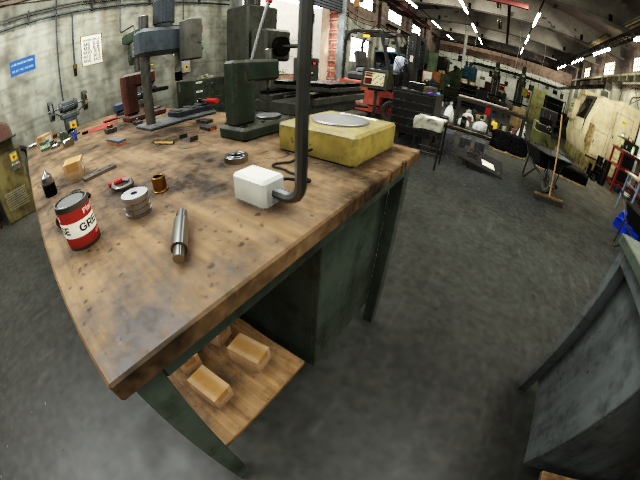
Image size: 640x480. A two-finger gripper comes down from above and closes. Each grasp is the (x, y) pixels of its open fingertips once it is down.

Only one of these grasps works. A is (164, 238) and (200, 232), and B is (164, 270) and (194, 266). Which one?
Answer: A

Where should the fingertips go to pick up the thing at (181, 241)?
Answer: [[169, 239], [195, 234]]

